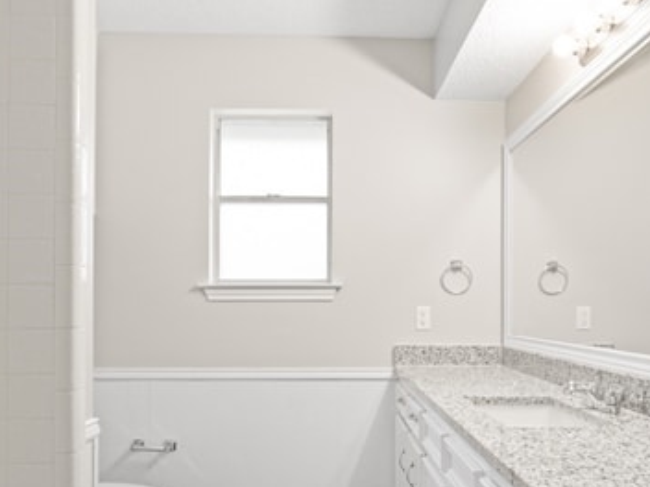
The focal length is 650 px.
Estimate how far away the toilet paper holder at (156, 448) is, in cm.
308.8
